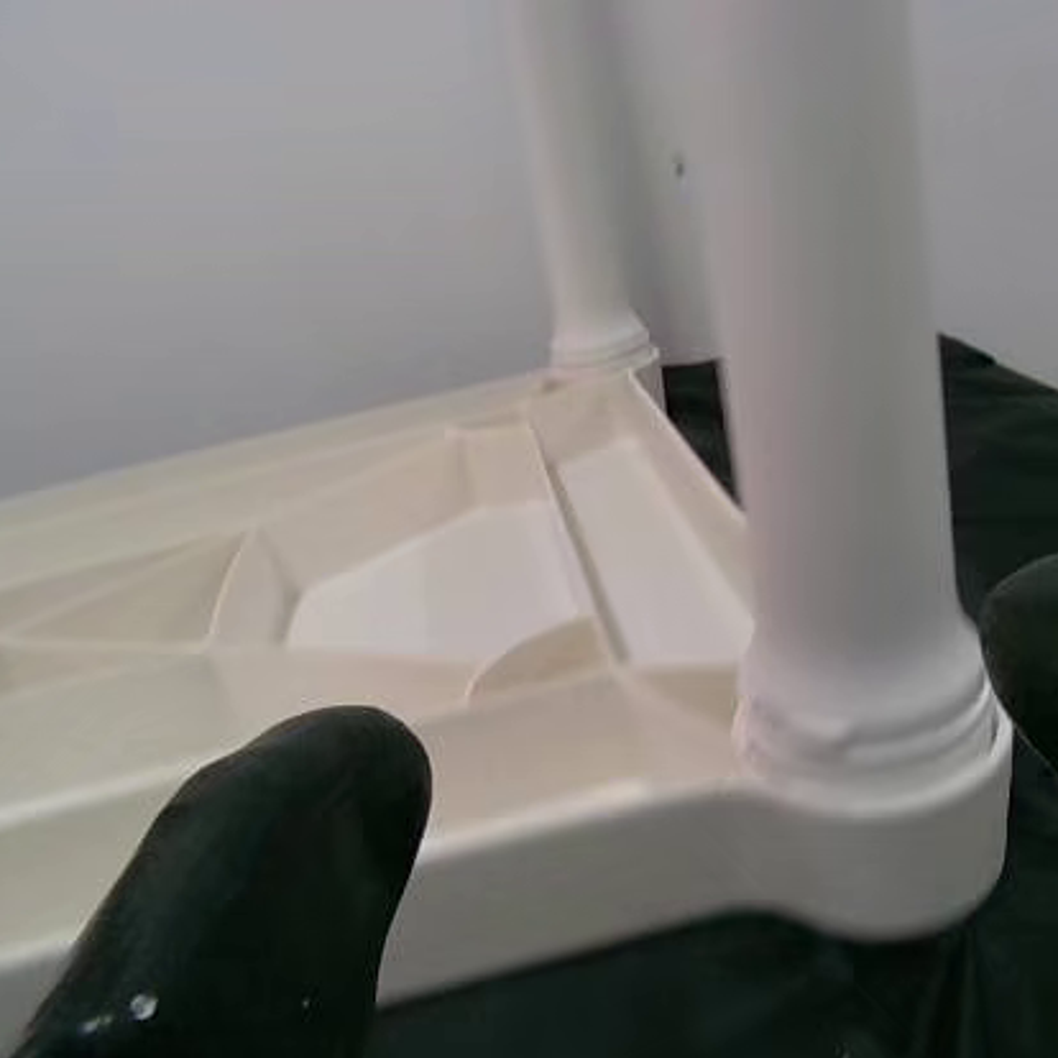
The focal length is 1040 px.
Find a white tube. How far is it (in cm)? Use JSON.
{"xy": [566, 103], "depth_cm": 45.5}
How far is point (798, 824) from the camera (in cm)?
18.7
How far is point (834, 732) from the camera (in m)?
0.188
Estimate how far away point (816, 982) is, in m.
0.178
